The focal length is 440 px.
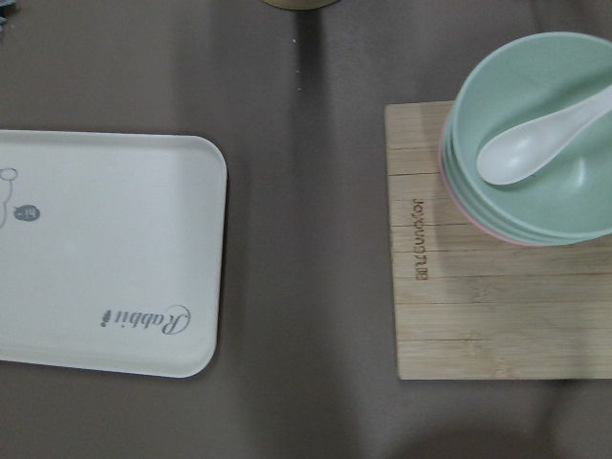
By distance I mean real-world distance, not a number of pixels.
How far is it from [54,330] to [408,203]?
35.2 cm

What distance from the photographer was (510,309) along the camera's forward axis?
1.206ft

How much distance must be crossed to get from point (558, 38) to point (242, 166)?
0.867ft

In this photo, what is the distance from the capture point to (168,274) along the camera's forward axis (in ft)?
1.35

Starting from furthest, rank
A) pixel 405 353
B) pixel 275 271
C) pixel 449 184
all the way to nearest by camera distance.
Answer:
pixel 275 271
pixel 405 353
pixel 449 184

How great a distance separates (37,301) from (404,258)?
1.143 feet

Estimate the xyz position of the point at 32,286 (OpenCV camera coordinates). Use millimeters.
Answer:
(-266, 56, 427)

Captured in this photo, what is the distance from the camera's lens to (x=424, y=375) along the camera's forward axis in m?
0.37

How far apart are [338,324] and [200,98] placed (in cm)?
24.7

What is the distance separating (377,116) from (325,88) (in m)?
0.05

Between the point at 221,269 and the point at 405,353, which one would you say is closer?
the point at 405,353

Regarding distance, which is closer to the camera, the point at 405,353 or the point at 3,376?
the point at 405,353

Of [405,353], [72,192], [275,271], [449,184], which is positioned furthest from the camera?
[72,192]

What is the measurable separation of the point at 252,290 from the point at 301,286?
45 millimetres

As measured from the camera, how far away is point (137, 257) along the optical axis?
1.368ft

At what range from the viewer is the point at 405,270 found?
378 millimetres

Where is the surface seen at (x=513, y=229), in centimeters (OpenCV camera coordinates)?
(13.1, 0.1, 28.1)

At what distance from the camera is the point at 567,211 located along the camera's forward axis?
0.982 feet

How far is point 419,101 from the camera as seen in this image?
39.7cm

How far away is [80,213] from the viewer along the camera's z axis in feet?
1.40

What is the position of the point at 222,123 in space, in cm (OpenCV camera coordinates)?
(-8.0, -9.8, 41.6)

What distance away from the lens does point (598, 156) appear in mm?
310
